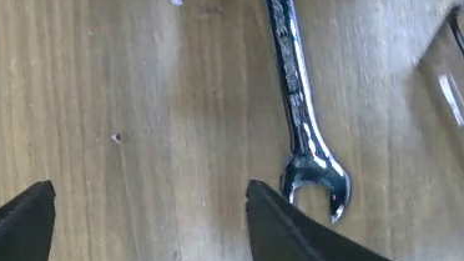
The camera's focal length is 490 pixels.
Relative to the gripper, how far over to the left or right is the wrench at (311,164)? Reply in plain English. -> In the left-right direction, the wrench is displaced from the claw by 2.6 inches right.
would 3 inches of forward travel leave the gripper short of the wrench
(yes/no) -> No.
